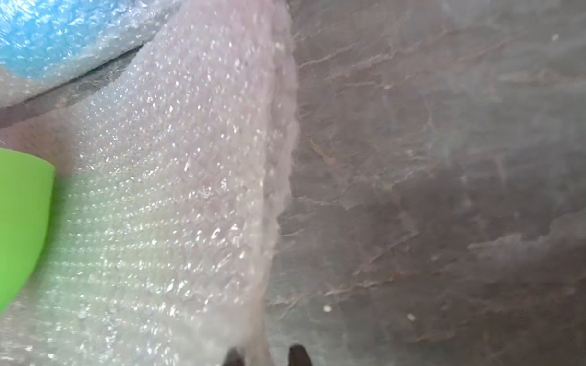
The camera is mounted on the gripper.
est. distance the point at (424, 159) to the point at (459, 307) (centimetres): 6.4
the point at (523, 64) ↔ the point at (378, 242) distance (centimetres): 10.2
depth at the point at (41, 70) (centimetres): 22.2
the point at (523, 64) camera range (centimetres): 16.2
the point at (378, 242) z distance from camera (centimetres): 16.2
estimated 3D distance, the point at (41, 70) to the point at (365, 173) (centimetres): 24.0
